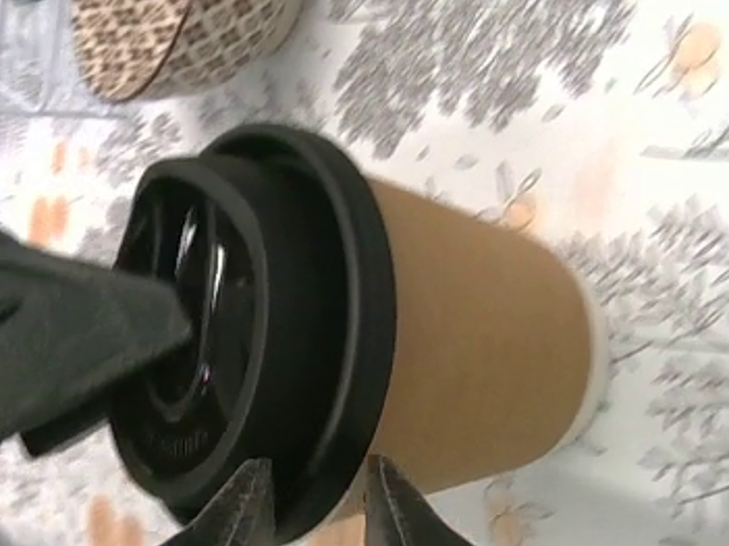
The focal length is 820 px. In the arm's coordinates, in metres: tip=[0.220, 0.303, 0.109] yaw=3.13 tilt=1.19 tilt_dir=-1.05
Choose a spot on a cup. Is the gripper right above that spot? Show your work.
Cup: at (374, 322)
Where the gripper would land: (319, 479)
Gap right in the picture ≈ 0.015 m
Gap up in the picture ≈ 0.027 m
Picture right, in the arm's axes = (cos(yaw), sin(yaw)) = (cos(3.13), sin(3.13)) = (-1.000, 0.012)
Picture up, in the arm's axes = (-sin(yaw), cos(yaw)) = (-0.012, -1.000)
Move = gap right · picture right + gap up · picture up = 0.015 · (-1.000, 0.012) + 0.027 · (-0.012, -1.000) = (-0.015, -0.027) m
Target = tip + move = (0.220, 0.303) + (-0.015, -0.027) = (0.205, 0.276) m
Length of the move = √((-0.015)² + (-0.027)²) = 0.031 m
Lined up (within 0.02 m)? 0.031 ≥ 0.02, so no
